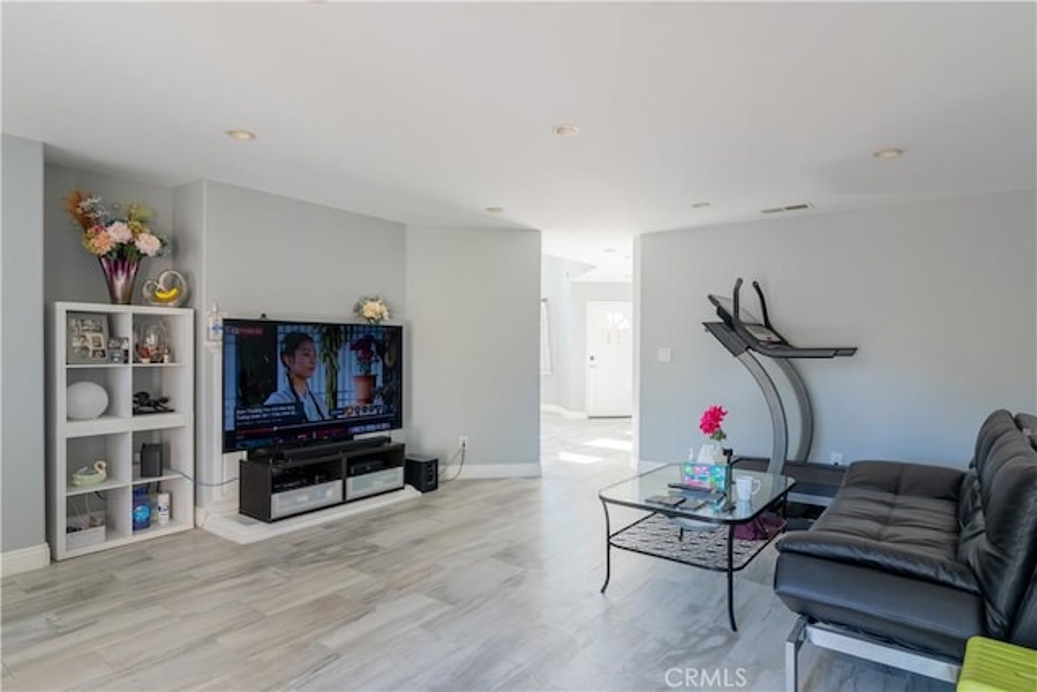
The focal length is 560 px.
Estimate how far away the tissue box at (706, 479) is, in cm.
309.2
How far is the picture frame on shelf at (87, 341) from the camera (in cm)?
347.5
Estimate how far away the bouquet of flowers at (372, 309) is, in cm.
472.1
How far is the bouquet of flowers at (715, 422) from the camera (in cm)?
321.7
